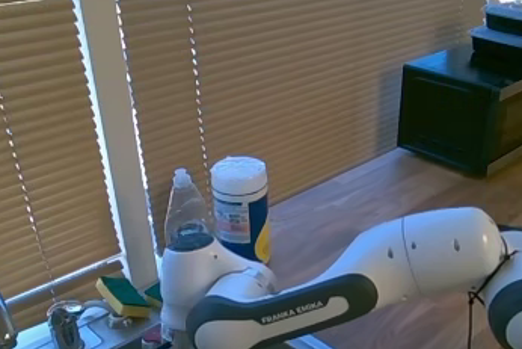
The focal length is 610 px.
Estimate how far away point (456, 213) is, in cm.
76.0
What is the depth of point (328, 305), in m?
0.756
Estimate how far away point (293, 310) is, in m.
0.761
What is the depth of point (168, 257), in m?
0.864
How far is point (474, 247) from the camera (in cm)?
73.9
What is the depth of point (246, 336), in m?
0.777
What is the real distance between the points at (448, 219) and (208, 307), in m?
0.325
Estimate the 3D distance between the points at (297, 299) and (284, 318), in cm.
3.0
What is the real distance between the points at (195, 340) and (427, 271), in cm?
31.1
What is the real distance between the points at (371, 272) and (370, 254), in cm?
2.4
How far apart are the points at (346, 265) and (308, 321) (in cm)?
8.5
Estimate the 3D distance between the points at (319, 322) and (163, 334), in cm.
27.8
